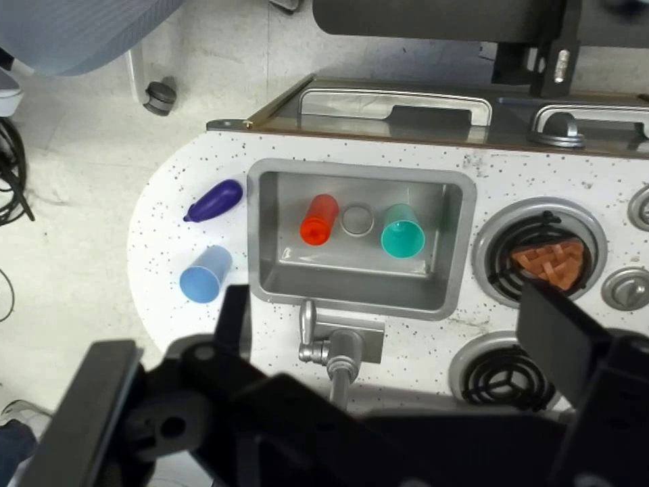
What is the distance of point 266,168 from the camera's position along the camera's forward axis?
558mm

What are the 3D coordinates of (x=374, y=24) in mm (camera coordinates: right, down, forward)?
(34, -149, 340)

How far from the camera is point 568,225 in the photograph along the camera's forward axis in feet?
1.71

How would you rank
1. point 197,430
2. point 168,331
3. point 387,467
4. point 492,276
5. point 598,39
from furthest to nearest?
point 168,331 → point 492,276 → point 598,39 → point 197,430 → point 387,467

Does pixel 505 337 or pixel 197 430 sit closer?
pixel 197 430

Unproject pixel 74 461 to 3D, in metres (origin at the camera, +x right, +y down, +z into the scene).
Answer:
(-0.039, 0.034, 0.076)

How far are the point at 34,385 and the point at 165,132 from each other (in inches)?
40.90

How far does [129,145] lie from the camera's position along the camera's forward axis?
1203mm

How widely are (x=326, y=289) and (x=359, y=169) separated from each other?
167mm

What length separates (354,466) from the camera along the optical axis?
75mm

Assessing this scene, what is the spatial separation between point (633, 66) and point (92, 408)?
114.9cm

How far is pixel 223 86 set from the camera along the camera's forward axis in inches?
43.52

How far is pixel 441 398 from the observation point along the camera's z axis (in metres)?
0.64

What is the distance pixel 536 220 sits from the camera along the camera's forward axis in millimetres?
521

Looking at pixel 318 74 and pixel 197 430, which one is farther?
pixel 318 74

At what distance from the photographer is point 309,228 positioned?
1.814 ft

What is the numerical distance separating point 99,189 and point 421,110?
94.7cm

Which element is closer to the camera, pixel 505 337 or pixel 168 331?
pixel 505 337

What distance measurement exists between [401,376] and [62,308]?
47.33 inches

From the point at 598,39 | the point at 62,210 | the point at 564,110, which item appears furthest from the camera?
the point at 62,210

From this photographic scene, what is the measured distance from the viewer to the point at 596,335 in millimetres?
122

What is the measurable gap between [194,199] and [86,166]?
80.7 cm

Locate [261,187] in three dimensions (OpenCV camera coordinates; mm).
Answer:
(-73, -65, 576)
